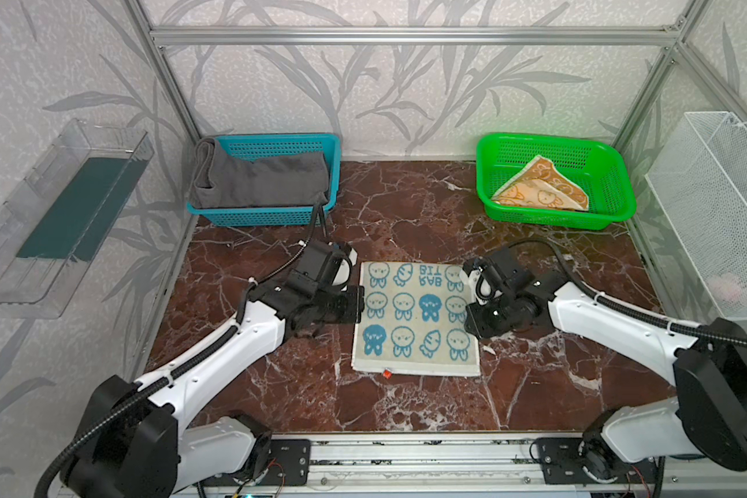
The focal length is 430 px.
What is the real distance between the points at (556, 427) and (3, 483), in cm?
89.7
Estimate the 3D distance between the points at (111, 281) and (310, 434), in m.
0.506
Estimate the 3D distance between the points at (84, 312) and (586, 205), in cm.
114.2
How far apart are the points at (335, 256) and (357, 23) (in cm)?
56.8
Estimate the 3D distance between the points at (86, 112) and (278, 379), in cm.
63.1
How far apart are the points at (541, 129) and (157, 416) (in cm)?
111.5
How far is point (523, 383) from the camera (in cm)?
84.6
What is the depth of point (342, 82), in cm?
108.7
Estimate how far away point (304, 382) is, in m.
0.845
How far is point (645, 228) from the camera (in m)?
1.141
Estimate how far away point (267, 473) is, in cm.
73.3
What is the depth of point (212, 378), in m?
0.479
